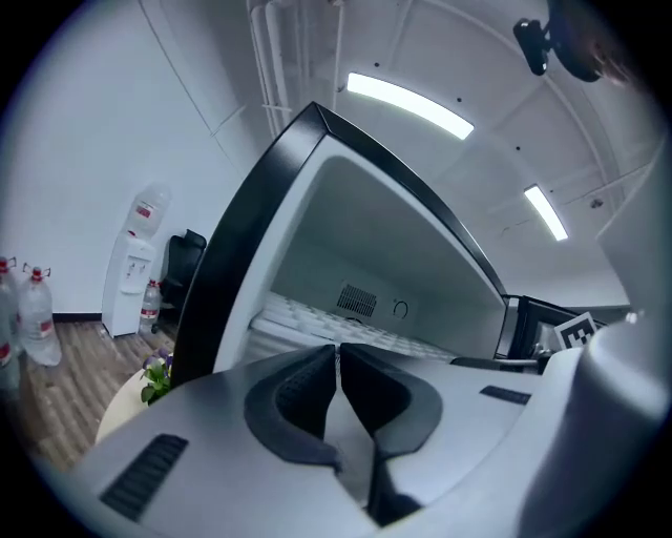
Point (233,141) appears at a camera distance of 1.497m.
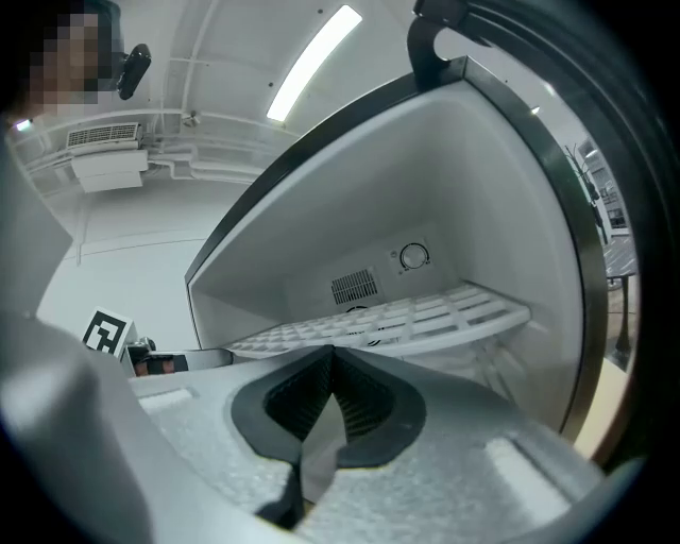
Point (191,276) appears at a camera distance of 0.195m.
